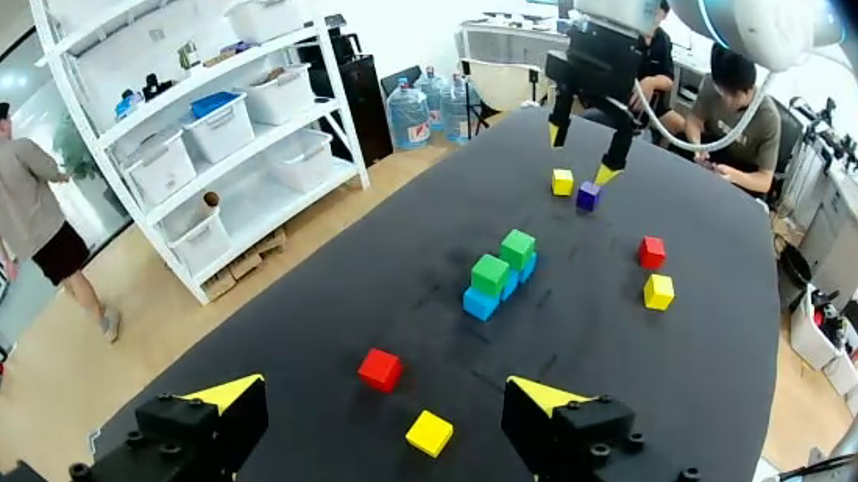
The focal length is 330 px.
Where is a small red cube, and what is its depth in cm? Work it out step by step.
Position in the image: (379, 370)
Endpoints: (364, 362), (398, 378)
Size in pixels = sqrt((398 - 364)^2 + (378 - 362)^2) = 38 px
Physical size ≈ 3.7 cm
Depth = focal length * physical size / size in pixels = 330 * 3.7 / 38 = 32.1 cm
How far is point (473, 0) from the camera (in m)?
2.132
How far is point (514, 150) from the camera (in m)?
0.584
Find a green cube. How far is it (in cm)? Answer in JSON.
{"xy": [487, 270], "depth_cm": 32.5}
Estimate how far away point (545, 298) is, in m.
0.351
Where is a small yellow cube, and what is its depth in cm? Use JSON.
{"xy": [563, 183], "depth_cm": 45.2}
